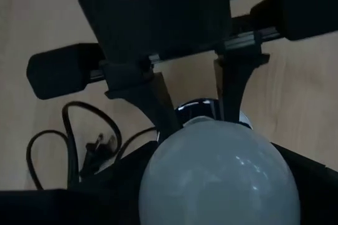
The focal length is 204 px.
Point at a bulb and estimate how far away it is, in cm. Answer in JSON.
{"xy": [220, 175], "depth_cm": 6.6}
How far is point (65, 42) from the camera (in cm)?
21.7
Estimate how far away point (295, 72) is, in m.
0.211
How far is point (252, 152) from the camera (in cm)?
7.1
